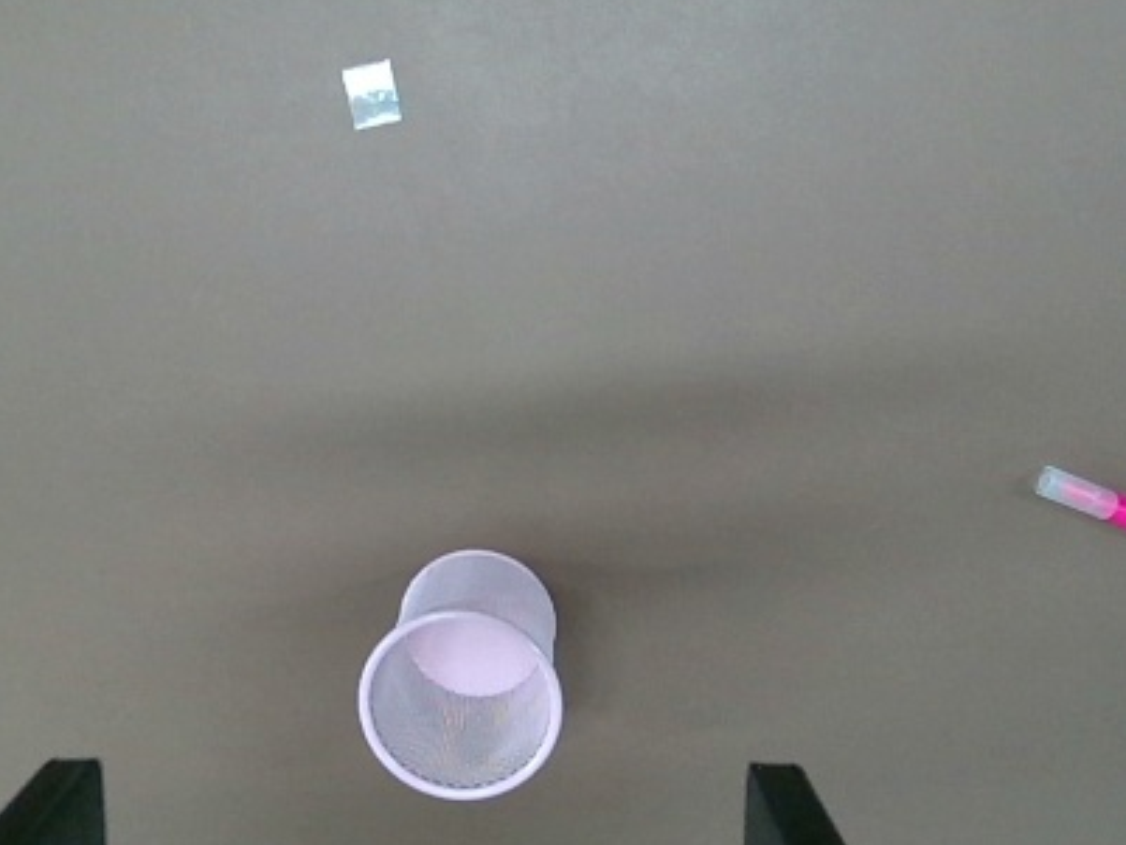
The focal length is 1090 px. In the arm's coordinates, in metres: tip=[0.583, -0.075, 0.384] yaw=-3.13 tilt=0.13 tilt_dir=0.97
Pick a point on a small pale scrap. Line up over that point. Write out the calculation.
Small pale scrap: pixel (372, 99)
Spot straight below the gripper: (533, 350)
Gap right in the image ~ -0.077 m
Gap up in the image ~ 0.125 m
Image right, in the arm's axes = (cos(yaw), sin(yaw)) = (cos(-3.13), sin(-3.13)) = (-1.000, -0.012)
Image up, in the arm's axes = (-sin(yaw), cos(yaw)) = (0.012, -1.000)
Move = gap right * image right + gap up * image up = -0.077 * (-1.000, -0.012) + 0.125 * (0.012, -1.000) = (0.079, -0.124) m
Goal = tip + move = (0.583, -0.075) + (0.079, -0.124) = (0.662, -0.199) m
Length of the move = sqrt(0.079**2 + (-0.124)**2) = 0.147 m
Already lined up (within 0.02 m)? 0.147 >= 0.02, so no
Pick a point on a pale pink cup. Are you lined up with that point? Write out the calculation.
Pale pink cup: pixel (464, 675)
Spot straight below the gripper: (533, 350)
Gap right in the image ~ -0.038 m
Gap up in the image ~ -0.171 m
Image right, in the arm's axes = (cos(yaw), sin(yaw)) = (cos(-3.13), sin(-3.13)) = (-1.000, -0.012)
Image up, in the arm's axes = (-sin(yaw), cos(yaw)) = (0.012, -1.000)
Move = gap right * image right + gap up * image up = -0.038 * (-1.000, -0.012) + (-0.171) * (0.012, -1.000) = (0.036, 0.171) m
Goal = tip + move = (0.583, -0.075) + (0.036, 0.171) = (0.619, 0.096) m
Length of the move = sqrt(0.036**2 + 0.171**2) = 0.175 m
Lined up (within 0.02 m)? 0.175 >= 0.02, so no
